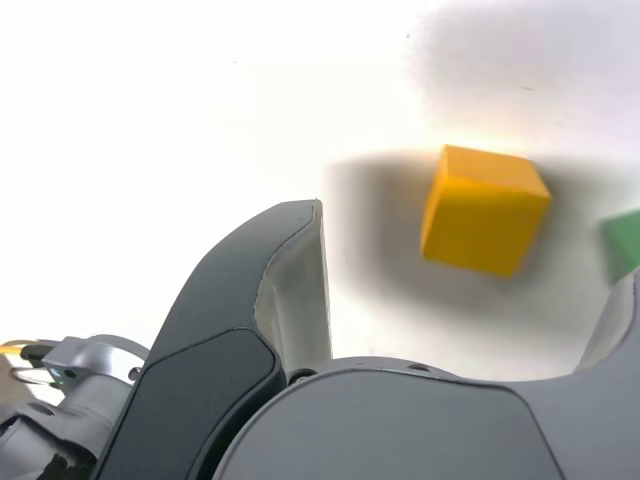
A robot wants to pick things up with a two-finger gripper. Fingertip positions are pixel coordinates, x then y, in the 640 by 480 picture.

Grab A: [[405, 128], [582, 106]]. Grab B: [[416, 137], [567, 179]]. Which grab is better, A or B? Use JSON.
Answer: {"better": "B", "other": "slips"}

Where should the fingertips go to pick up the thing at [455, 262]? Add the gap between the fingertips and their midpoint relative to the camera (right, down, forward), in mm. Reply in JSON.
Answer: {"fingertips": [[400, 194], [554, 203]], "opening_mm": 68, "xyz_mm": [74, -20, 182]}

